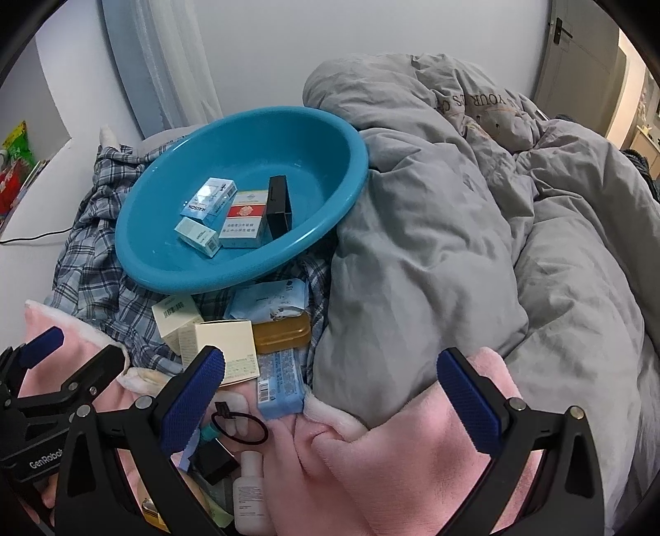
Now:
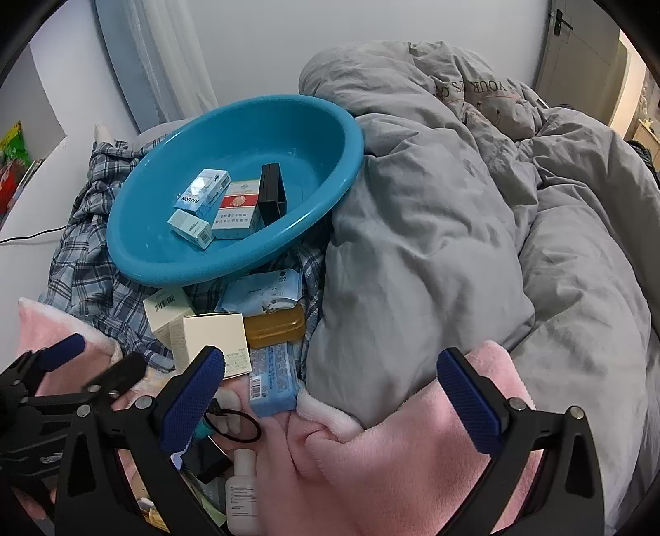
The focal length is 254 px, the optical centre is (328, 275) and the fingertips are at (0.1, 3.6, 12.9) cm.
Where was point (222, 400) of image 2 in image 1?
[231, 404]
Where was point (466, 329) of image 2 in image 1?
[463, 336]
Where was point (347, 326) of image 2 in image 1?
[352, 333]
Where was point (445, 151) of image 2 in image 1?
[446, 167]
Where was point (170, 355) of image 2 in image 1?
[178, 360]
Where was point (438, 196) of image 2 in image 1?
[439, 212]
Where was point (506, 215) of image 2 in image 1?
[503, 229]
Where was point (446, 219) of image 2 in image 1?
[445, 233]
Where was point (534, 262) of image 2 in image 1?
[529, 272]
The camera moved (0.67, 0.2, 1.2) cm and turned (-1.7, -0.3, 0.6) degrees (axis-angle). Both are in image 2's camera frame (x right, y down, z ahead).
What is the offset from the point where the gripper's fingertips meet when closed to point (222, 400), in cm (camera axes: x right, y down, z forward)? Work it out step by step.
In image 1: (231, 404)
Lens distortion: too large to triangulate
Depth by eye: about 18.3 cm
Right of the camera: about -9.1 cm
Down from the camera: about 10.7 cm
Offset = (right, down, depth) - fingertips = (-9.1, 10.7, 18.3) - (0.1, 3.6, 12.9) = (-9.2, 7.1, 5.4) cm
If I closed now, would that point be between the fingertips? no
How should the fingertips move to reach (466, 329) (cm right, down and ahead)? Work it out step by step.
In image 1: (463, 336)
Lens distortion: too large to triangulate
Depth by eye: about 15.0 cm
Right of the camera: about 9.2 cm
Down from the camera: about 3.6 cm
Offset = (right, down, depth) - fingertips = (9.2, 3.6, 15.0) - (0.1, 3.6, 12.9) = (9.1, 0.0, 2.1) cm
If I closed now, would that point be between the fingertips? no
